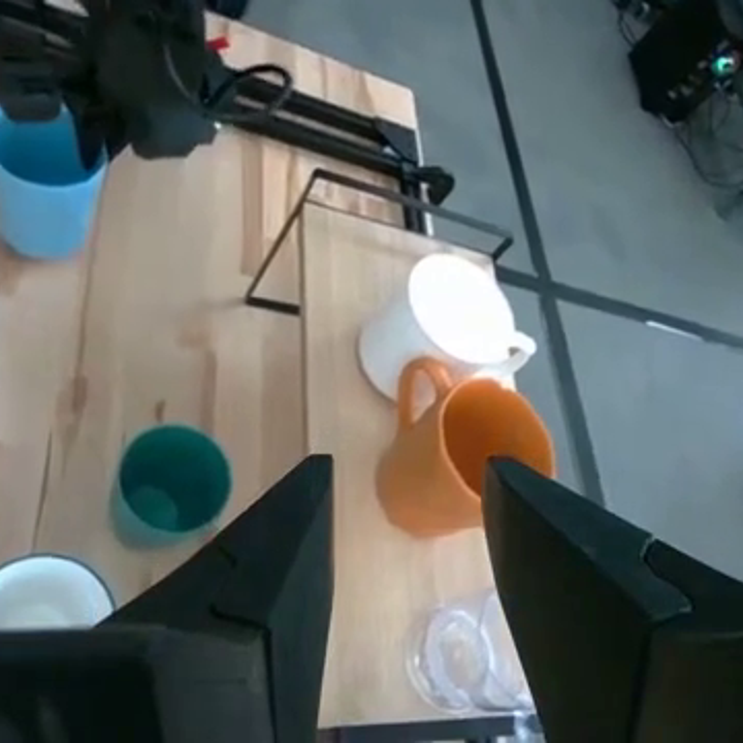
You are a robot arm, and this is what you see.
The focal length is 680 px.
> How far across, left or right, is the plain white mug @ 444,320 from the jaws in centimeters?
right by 4.4 cm
> Robot, how far are your fingertips from the teal-green cup @ 174,473 in centimeters?
around 44.7 cm
> Is 80 cm more than the distance from the fingertips to the orange mug @ 481,424?
yes
